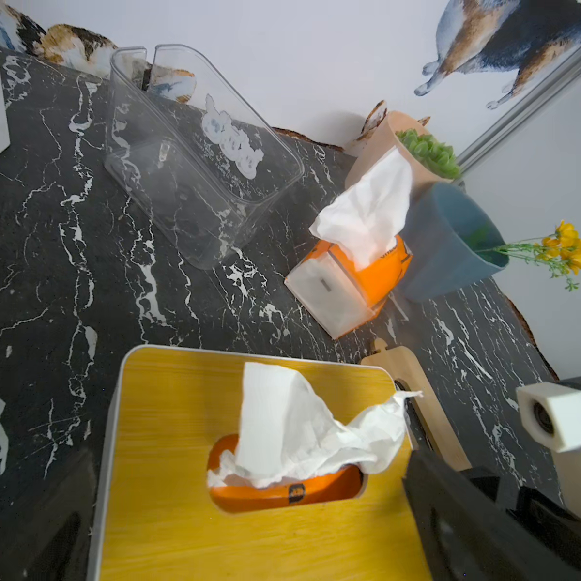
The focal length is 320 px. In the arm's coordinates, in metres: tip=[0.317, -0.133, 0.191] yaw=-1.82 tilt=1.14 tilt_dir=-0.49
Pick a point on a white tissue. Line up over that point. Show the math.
White tissue: pixel (360, 222)
Going straight down, the gripper lands at: (170, 492)
Offset right in the image ≈ 0.181 m
Offset up in the image ≈ 0.253 m
Image right, in the arm's axes = (cos(yaw), sin(yaw)) = (cos(-1.82), sin(-1.82)) = (-0.247, -0.969)
Image up, in the arm's axes = (-sin(yaw), cos(yaw)) = (0.969, -0.247)
Move = offset right × image right + offset up × image up = 0.181 × (-0.247, -0.969) + 0.253 × (0.969, -0.247) = (0.200, -0.238) m
Goal = tip + move = (0.317, -0.133) + (0.200, -0.238) = (0.517, -0.371) m
Length of the move = √(0.200² + (-0.238)²) = 0.311 m
Already lined up (within 0.02 m)? 0.311 ≥ 0.02, so no
